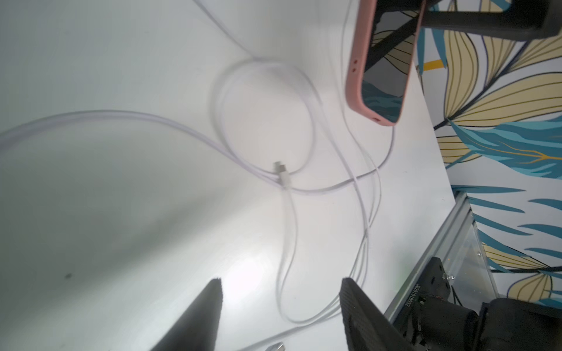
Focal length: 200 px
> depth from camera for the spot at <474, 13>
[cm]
12.4 cm.
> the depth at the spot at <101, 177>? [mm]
137 mm.
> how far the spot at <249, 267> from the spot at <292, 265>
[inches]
1.9 in.
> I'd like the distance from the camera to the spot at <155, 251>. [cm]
14.8 cm.
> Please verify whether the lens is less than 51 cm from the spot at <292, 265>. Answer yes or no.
Yes.
